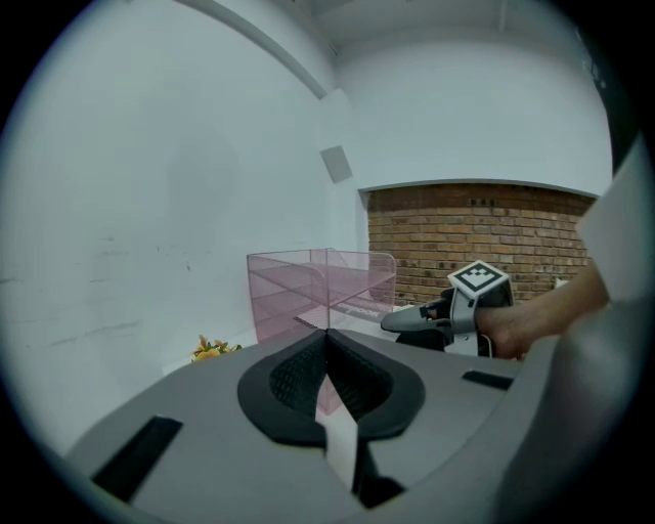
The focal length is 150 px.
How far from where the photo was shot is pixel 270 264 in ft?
0.93

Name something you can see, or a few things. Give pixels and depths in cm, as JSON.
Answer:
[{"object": "organizer", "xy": [306, 275], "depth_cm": 20.3}]

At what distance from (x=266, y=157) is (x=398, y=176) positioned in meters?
0.71

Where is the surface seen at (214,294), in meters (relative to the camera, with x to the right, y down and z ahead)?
(-0.334, 0.103, 0.396)

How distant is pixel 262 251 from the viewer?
0.55 m

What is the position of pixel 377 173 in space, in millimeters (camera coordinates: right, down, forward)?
(307, -526, 844)

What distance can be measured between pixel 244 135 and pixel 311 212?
18.21 inches

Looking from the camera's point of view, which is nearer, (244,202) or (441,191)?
(244,202)

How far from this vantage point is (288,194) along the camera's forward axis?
0.64 meters

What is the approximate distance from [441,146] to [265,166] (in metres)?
0.93

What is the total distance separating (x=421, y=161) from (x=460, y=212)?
1.284ft

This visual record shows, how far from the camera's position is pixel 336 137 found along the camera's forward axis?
2.483ft

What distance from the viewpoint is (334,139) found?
30.12 inches

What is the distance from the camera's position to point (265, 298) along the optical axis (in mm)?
329

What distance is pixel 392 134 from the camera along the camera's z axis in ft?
2.46

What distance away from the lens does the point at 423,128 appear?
65.4 centimetres

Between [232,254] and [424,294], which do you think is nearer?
[232,254]
